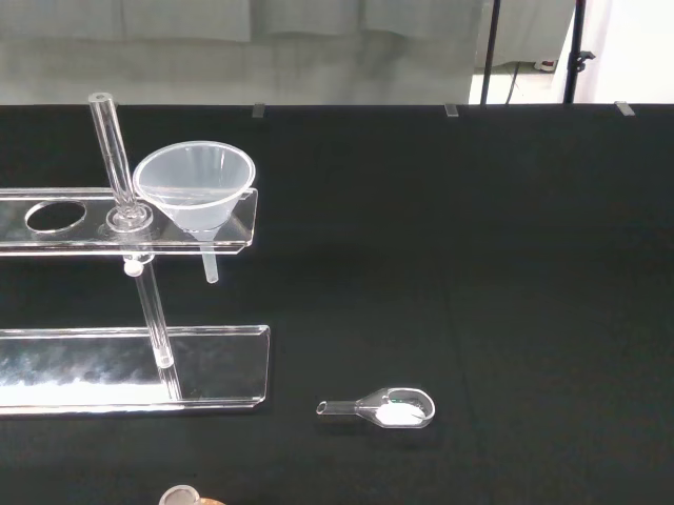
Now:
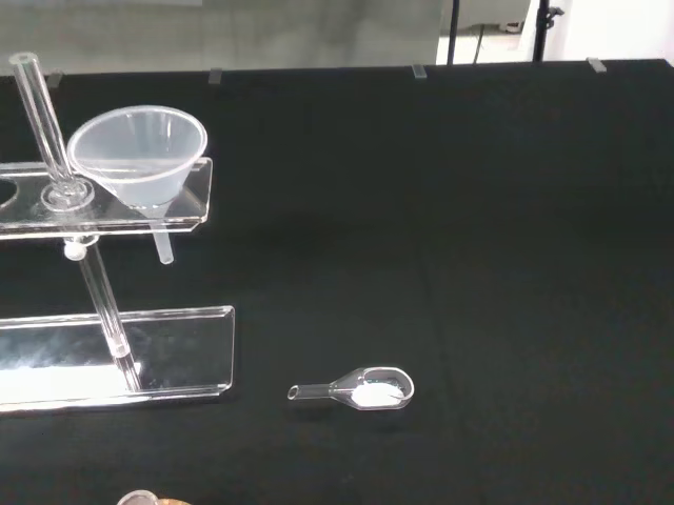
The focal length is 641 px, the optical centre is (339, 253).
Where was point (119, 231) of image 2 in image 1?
[173, 252]
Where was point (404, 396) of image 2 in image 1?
[426, 416]
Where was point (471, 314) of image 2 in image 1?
[492, 342]
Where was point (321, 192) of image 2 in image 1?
[354, 221]
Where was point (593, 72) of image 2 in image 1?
[621, 115]
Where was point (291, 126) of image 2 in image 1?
[327, 159]
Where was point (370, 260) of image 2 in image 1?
[398, 287]
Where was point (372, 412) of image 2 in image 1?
[394, 430]
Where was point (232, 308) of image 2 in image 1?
[267, 328]
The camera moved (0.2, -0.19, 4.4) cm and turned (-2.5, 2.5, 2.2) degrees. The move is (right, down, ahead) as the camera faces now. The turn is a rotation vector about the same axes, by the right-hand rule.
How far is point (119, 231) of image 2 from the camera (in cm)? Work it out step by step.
Match in image 1: (173, 252)
Lens distortion: small
Without the rotation = (173, 252) rotated by (2.5, -2.5, -2.2) degrees = (142, 231)
Disparity in x = 142 - 119 = 23 px
Pixels from centre = 142 - 339 = -197 px
Depth = (focal length * move right - pixels from centre * move ahead) / disparity = (641 * 0.2 - (-197) * 4.4) / 23 = (128.2 - (-866.8)) / 23 = 995 / 23 = 43.3 cm
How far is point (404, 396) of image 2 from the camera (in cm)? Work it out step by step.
Match in image 1: (426, 416)
Lens distortion: small
Without the rotation = (426, 416) rotated by (2.5, -2.5, -2.2) degrees = (403, 383)
Disparity in y = 383 - 396 = -13 px
Pixels from centre = 383 - 253 = 130 px
Depth = (focal length * move down - pixels from centre * move ahead) / disparity = (641 * (-0.19) - 130 * 4.4) / (-13) = (-121.79 - 572) / (-13) = -693.79 / (-13) = 53.4 cm
